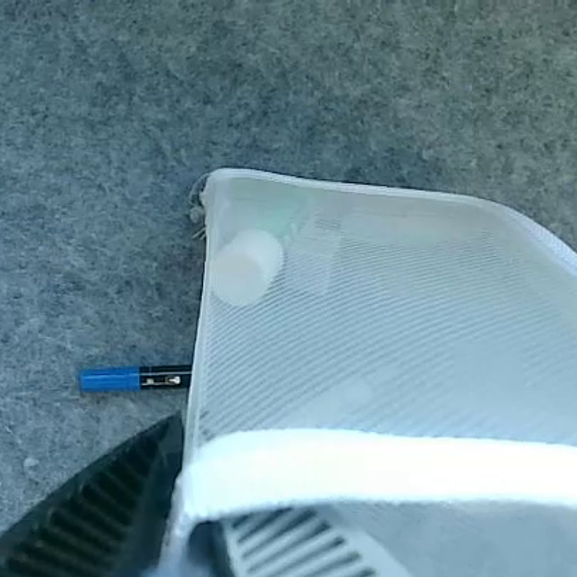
[INFO] width across the small white cylinder at (246, 267) (meters): 0.025
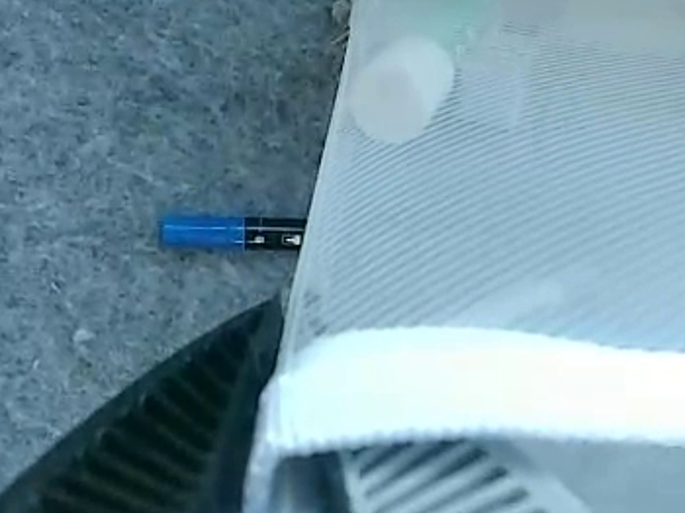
[INFO] width across the short white cylinder at (402, 91) (meters): 0.025
